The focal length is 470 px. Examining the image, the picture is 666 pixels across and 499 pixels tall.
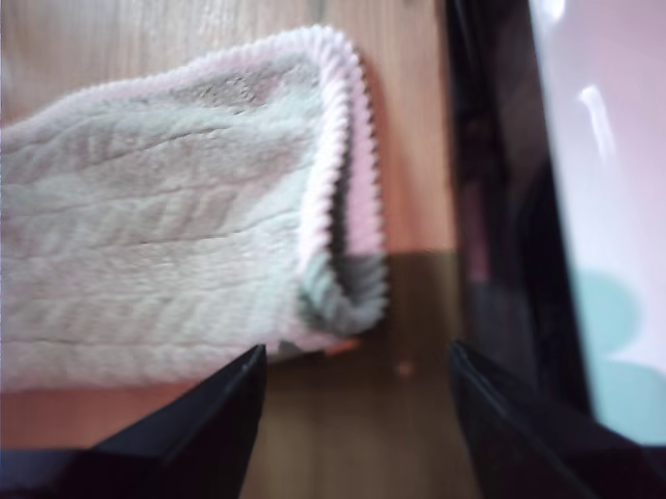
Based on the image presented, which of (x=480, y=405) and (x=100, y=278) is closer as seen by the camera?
(x=480, y=405)

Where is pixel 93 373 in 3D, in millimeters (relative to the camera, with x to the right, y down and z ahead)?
(-104, 50, 199)

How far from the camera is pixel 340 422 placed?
0.16 m

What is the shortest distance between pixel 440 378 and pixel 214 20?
0.19 meters

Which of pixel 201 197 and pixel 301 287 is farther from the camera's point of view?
pixel 201 197

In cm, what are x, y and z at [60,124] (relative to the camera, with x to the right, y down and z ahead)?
(-14.9, -7.0, 25.2)

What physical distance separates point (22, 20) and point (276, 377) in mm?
294

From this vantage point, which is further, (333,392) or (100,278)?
(100,278)

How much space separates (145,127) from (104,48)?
72 mm

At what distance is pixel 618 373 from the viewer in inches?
5.12

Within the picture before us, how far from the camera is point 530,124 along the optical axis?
0.16 metres

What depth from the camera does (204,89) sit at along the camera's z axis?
21.3 centimetres

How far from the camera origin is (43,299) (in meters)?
0.23

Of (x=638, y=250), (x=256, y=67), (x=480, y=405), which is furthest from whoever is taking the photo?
(x=256, y=67)

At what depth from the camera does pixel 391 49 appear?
0.18 metres

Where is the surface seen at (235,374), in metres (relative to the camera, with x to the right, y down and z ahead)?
(-0.025, 0.028, 0.111)

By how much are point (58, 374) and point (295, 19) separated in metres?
0.19

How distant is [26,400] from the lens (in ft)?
0.75

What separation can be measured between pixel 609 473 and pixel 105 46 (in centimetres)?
29.0

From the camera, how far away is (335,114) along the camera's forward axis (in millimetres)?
171

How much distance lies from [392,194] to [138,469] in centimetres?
12.2

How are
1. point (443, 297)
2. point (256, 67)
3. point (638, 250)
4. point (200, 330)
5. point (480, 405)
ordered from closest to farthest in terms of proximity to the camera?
point (480, 405)
point (638, 250)
point (443, 297)
point (200, 330)
point (256, 67)

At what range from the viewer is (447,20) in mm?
177
